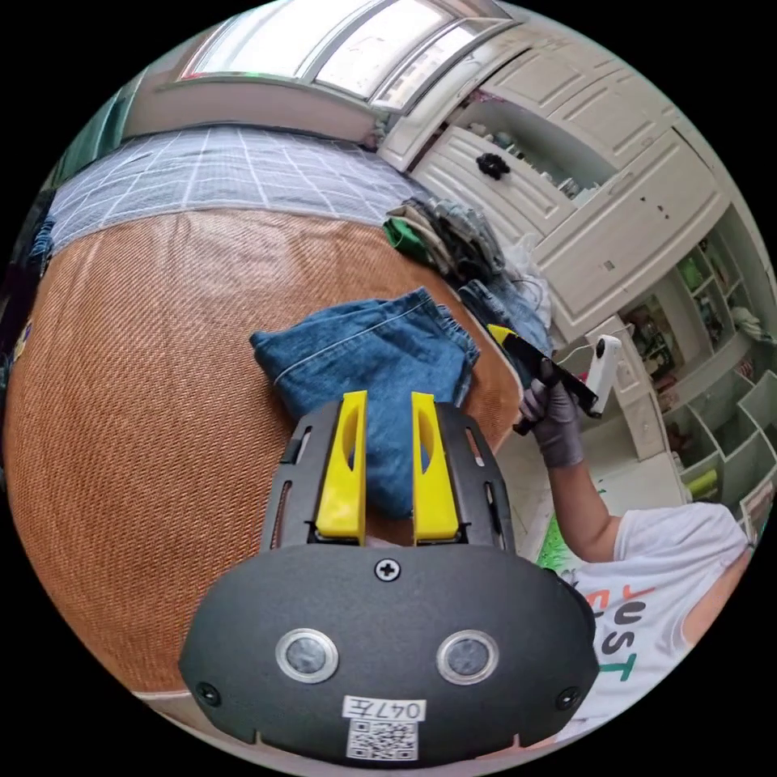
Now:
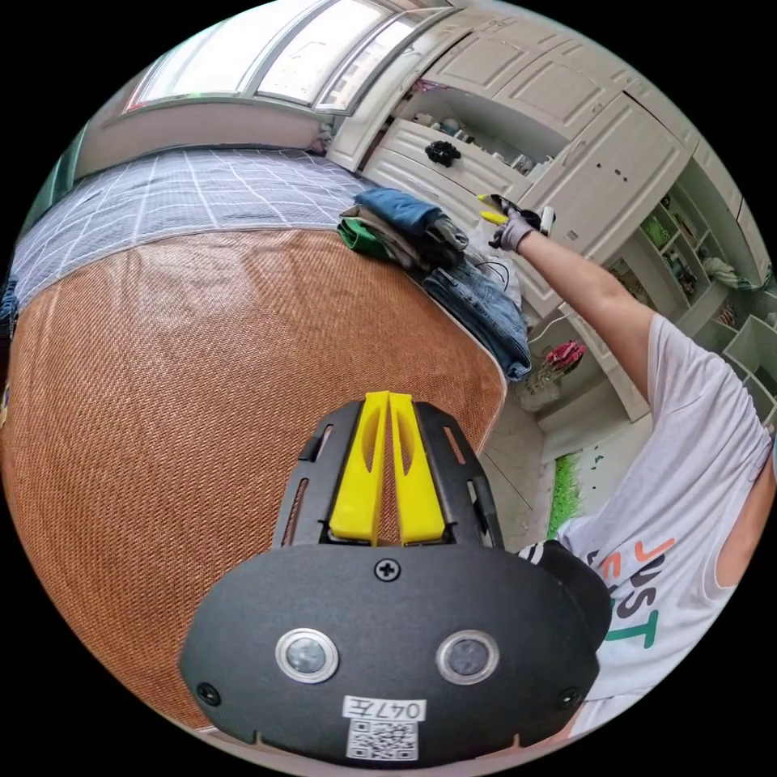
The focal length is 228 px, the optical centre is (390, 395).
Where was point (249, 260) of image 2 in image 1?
[297, 243]
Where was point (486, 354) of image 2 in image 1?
[508, 370]
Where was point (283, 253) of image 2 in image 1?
[329, 242]
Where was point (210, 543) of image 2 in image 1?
[223, 504]
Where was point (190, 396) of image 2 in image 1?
[226, 361]
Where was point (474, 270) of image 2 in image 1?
[509, 286]
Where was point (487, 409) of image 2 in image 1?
[502, 422]
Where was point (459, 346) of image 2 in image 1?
[484, 358]
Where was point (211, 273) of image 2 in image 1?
[259, 249]
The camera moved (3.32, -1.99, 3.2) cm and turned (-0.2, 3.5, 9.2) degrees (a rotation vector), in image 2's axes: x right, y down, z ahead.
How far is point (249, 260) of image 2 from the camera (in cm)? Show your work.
Match in image 1: (297, 243)
Lens distortion: too large to triangulate
Depth ≈ 71.7 cm
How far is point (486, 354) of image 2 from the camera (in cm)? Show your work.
Match in image 1: (508, 370)
Lens distortion: too large to triangulate
Depth ≈ 120.2 cm
